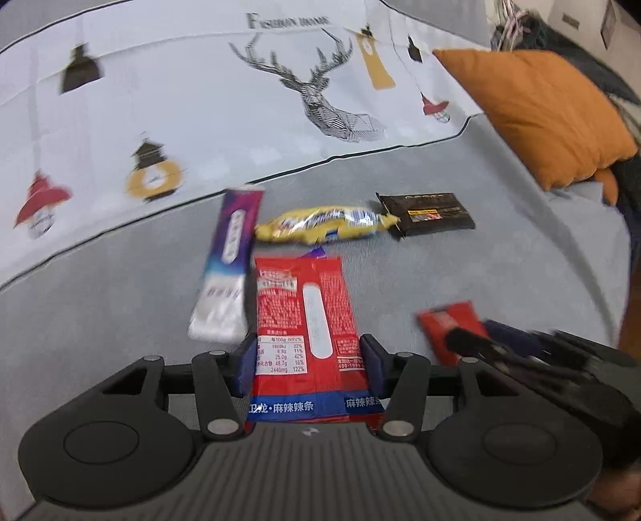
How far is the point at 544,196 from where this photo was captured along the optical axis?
34.1 cm

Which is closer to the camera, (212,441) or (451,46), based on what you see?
(212,441)

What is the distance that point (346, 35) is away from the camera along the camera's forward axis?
1.209 ft

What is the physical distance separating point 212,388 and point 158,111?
0.317 meters

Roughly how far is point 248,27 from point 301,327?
0.398 m

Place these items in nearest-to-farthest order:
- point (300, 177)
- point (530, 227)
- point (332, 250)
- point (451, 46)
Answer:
point (332, 250) → point (300, 177) → point (530, 227) → point (451, 46)

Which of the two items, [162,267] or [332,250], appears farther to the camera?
[332,250]

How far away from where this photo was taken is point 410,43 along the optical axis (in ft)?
1.542

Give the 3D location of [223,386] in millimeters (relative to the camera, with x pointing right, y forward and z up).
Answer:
(-26, 79, -34)

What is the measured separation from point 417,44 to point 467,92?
15.2 centimetres

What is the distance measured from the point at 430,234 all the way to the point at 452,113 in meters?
0.323

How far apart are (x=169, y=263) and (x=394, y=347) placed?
0.600 ft

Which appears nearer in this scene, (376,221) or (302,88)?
(376,221)

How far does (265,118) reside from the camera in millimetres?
326

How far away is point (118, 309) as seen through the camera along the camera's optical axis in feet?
0.614

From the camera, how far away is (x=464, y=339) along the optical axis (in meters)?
0.180

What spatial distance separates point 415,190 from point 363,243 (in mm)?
116

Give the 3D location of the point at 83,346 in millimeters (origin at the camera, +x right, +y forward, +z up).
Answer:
(-168, 164, -56)

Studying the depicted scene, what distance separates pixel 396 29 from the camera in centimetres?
43.6

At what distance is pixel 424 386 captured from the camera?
79 millimetres

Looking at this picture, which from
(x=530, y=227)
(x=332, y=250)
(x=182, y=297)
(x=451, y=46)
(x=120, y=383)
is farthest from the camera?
(x=451, y=46)

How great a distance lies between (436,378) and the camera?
0.288ft

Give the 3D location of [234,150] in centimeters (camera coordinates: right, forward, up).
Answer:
(-8.8, 30.2, 12.9)
